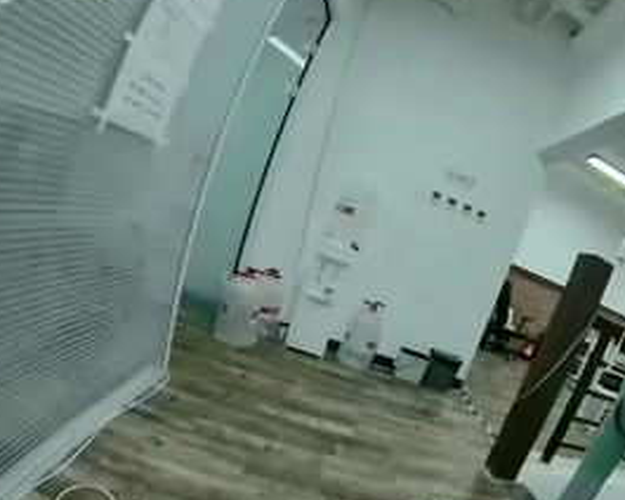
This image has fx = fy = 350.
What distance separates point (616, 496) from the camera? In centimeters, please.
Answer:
Approx. 127.4 cm
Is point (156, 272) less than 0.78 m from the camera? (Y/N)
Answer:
N
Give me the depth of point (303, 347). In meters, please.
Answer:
Approx. 2.666 m
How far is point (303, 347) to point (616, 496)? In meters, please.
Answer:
Approx. 2.441 m
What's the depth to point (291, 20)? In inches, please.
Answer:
Approx. 84.9 in
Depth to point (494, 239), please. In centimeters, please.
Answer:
Approx. 266.6 cm
